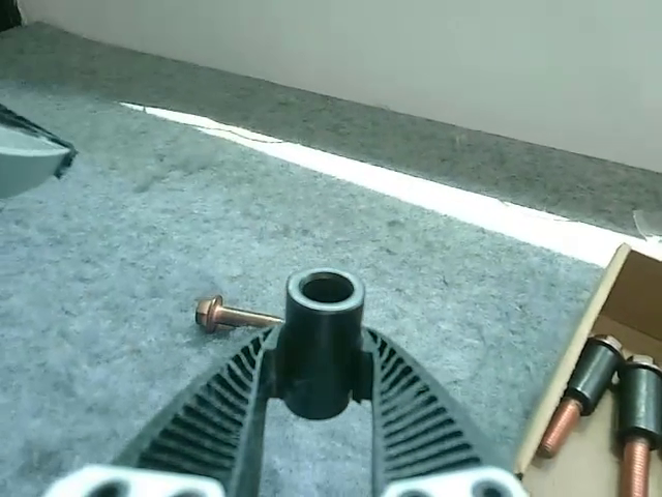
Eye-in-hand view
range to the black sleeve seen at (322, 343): 11.1 cm
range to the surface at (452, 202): 36.1 cm
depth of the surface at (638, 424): 20.6 cm
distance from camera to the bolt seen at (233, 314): 25.4 cm
